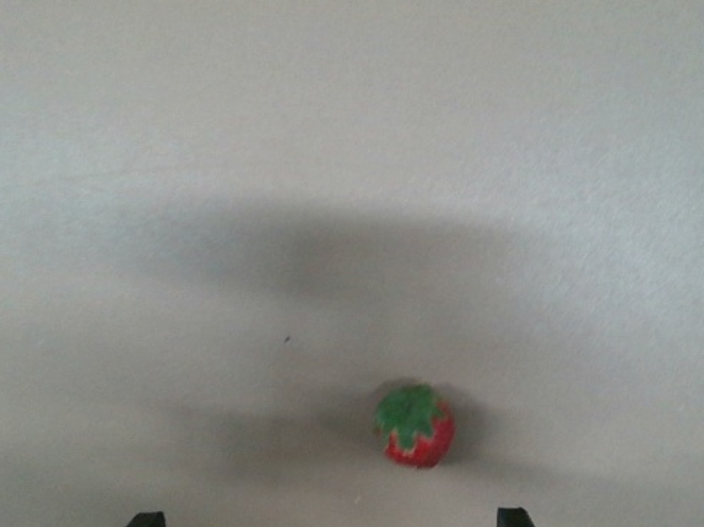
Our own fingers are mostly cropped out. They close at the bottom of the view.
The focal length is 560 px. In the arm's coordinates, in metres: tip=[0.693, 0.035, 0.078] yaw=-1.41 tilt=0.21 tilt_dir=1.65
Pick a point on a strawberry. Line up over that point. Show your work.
Strawberry: at (413, 416)
Where the gripper would land: (381, 435)
Offset right in the picture ≈ 0.017 m
Offset up in the picture ≈ 0.018 m
Picture right, in the arm's axes = (cos(yaw), sin(yaw)) = (cos(-1.41), sin(-1.41)) = (0.160, -0.987)
Picture up, in the arm's axes = (-sin(yaw), cos(yaw)) = (0.987, 0.160)
Move = offset right × picture right + offset up × picture up = 0.017 × (0.160, -0.987) + 0.018 × (0.987, 0.160) = (0.020, -0.014) m
New position = tip + move = (0.693, 0.035) + (0.020, -0.014) = (0.713, 0.021) m
Length of the move = √(0.020² + (-0.014)²) = 0.024 m
Already lined up (within 0.02 m)? 0.024 ≥ 0.02, so no
